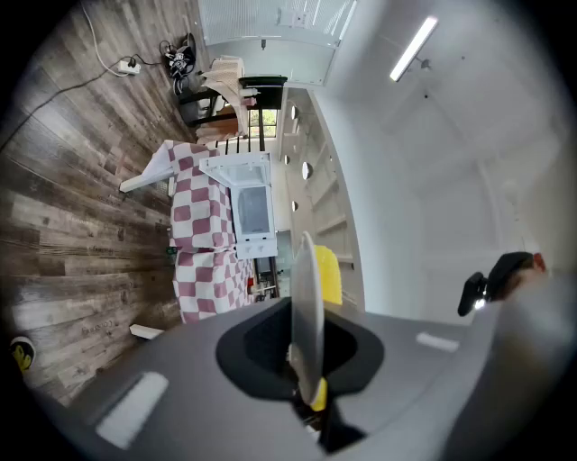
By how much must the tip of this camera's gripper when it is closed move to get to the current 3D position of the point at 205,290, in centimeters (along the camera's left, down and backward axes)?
(36.8, 20.1, -37.9)

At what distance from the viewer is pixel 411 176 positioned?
207.2 centimetres

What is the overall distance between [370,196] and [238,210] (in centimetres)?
198.0

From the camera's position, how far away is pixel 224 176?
0.510 meters

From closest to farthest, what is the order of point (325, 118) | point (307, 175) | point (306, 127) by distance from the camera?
point (325, 118) → point (307, 175) → point (306, 127)

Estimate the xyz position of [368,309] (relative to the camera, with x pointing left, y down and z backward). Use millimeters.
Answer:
(-1125, 1154, -1657)

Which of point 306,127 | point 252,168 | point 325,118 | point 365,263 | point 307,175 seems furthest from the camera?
point 306,127

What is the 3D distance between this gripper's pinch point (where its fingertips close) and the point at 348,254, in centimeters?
491.9

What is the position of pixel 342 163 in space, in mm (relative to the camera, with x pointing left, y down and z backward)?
(-808, -1056, -1942)

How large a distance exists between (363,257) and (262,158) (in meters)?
1.850

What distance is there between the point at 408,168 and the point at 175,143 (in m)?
3.448

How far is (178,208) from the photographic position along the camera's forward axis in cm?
50.2

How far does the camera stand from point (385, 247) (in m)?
1.817

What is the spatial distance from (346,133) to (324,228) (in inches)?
158.87

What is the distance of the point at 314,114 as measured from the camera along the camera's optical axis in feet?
13.243

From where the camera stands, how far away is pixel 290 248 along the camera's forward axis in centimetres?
628.4

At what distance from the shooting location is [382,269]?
176.1 cm

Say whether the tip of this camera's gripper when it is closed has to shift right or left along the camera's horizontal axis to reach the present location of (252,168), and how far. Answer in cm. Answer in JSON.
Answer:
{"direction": "left", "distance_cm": 14.9}

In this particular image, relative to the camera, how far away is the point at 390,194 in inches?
77.79

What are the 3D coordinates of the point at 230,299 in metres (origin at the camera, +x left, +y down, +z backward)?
(0.283, 0.325, -0.566)

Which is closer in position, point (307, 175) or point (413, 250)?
point (413, 250)

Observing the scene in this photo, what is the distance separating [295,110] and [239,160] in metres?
5.294

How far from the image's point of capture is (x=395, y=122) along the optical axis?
1973 mm

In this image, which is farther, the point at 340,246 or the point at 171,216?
the point at 340,246

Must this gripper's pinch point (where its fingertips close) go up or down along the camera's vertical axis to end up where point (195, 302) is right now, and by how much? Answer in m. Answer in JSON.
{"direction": "down", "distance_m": 0.264}

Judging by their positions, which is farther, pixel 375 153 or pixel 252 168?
pixel 375 153

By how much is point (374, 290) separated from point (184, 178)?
7.781 feet
